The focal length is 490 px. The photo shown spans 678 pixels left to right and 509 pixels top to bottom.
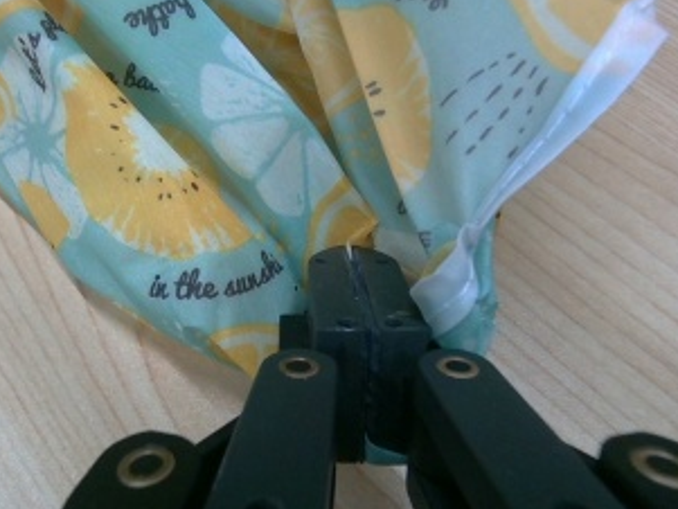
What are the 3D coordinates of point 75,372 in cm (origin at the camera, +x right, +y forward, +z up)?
(-5.9, 10.5, -2.6)

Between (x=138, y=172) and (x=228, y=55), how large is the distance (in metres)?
0.037

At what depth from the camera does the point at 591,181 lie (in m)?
0.134

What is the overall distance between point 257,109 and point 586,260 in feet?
0.287

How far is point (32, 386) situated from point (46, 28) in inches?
3.25

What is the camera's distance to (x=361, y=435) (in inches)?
3.14

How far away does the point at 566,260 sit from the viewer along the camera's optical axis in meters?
0.124

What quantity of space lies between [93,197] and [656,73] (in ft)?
0.524

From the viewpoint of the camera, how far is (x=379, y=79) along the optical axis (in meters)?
0.094

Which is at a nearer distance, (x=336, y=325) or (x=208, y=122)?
(x=336, y=325)

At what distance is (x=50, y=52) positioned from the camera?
10.4cm

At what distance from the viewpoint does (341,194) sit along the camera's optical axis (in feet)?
0.352

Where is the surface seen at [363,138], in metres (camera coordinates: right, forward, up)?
(0.006, 0.117, 0.027)

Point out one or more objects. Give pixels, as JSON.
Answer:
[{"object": "cloth", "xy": [167, 145]}]

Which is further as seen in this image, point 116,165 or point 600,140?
point 600,140

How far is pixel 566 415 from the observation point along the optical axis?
4.28 inches

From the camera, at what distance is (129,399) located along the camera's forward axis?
10.4 centimetres

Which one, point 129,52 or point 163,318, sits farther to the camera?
point 129,52
